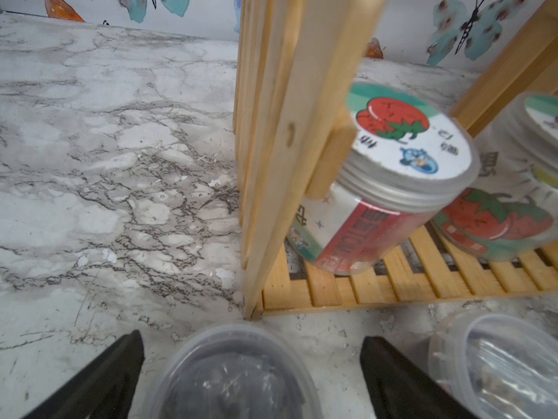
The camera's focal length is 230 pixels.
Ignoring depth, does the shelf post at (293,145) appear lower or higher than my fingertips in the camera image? higher
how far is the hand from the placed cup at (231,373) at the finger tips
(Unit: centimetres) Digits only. 1.4
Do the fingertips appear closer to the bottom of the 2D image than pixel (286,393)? no
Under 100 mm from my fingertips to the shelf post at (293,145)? yes
